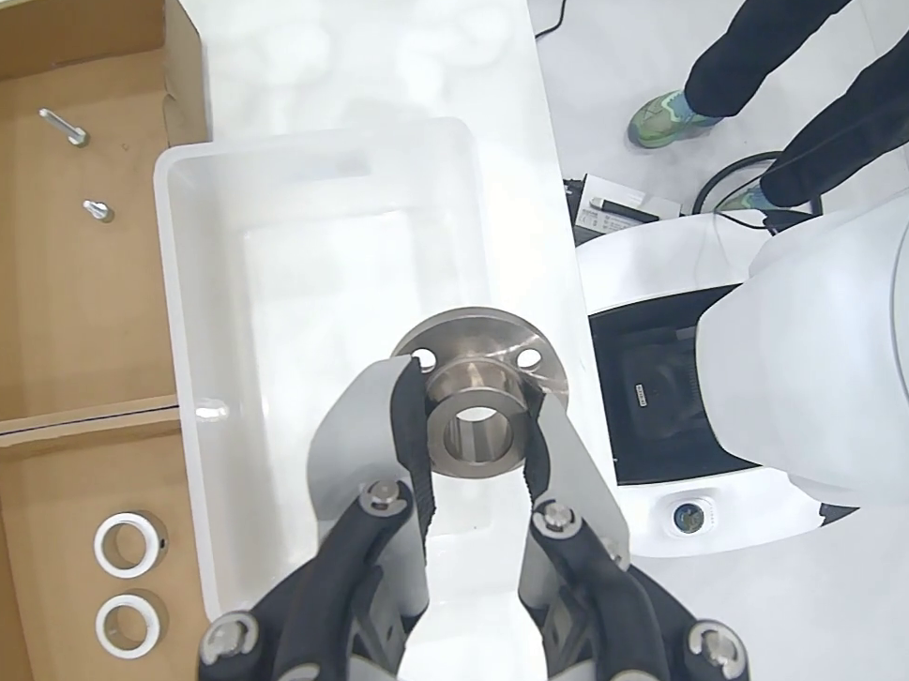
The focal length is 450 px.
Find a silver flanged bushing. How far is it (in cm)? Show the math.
Position in the image: (478, 357)
Edges: (461, 309), (514, 467)
Size in pixels = √((514 − 461)² + (467 − 309)²) = 167 px
Actual size ≈ 4.9 cm
Depth = focal length × actual size ÷ size in pixels = 450 × 4.9 ÷ 167 = 13.2 cm
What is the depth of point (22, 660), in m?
0.328
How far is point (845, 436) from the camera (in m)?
0.283
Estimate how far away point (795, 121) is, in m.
1.187
